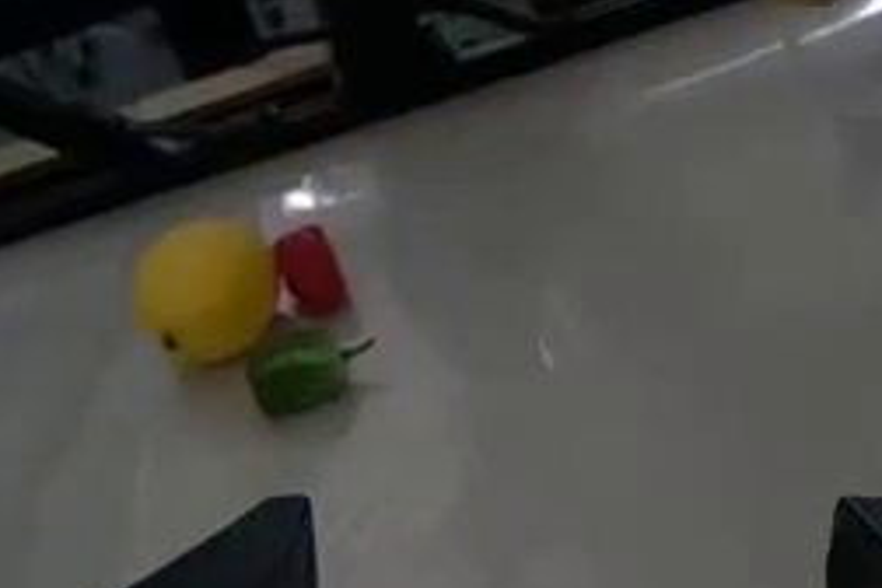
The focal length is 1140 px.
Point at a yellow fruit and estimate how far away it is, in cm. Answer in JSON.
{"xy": [208, 288], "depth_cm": 42.2}
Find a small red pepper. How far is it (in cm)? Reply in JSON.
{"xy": [309, 267], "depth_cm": 44.3}
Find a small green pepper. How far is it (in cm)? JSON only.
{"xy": [302, 365], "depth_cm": 39.0}
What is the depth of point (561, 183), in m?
0.485
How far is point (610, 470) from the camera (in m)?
0.338
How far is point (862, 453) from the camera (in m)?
0.316
